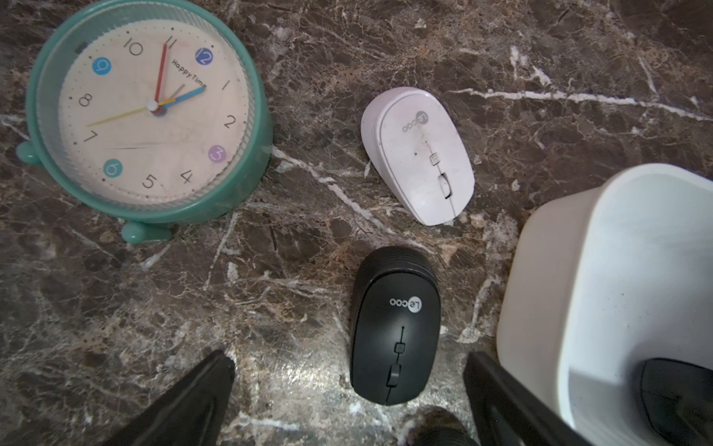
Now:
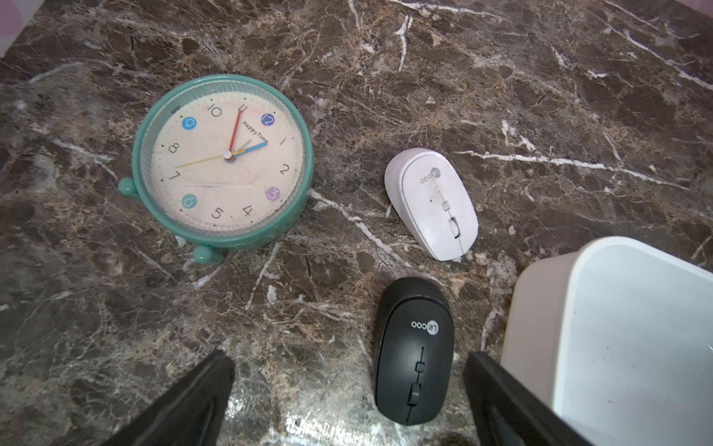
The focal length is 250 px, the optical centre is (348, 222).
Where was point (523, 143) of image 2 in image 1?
[535, 75]
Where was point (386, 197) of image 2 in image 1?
[364, 152]
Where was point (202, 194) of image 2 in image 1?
[128, 158]
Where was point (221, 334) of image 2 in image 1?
[177, 318]
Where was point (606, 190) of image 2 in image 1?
[634, 131]
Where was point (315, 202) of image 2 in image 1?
[278, 162]
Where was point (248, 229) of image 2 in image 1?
[186, 199]
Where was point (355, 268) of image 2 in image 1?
[328, 238]
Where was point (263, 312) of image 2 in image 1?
[223, 292]
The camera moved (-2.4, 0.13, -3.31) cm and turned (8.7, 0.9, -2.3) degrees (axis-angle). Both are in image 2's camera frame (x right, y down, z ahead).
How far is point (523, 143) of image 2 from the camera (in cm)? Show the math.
Match in image 1: (535, 75)
Lens distortion: small, but non-square pixels can throw off triangulation
Depth by eye ≈ 26.2 cm
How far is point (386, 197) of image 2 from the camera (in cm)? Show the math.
Match in image 1: (364, 152)
Lens distortion: small
With the camera's turn undone = (364, 152) rotated by (-8.7, -0.9, 2.3) degrees = (362, 192)
Disparity in x = 362 − 386 = -24 px
Pixels from centre = 362 − 348 = 14 px
Depth = (focal length × move right − pixels from centre × move ahead) ÷ disparity = (250 × (-2.4) − 14 × (-3.31)) ÷ (-24) = (-600 − (-46.34)) ÷ (-24) = -553.66 ÷ (-24) = 23.1 cm
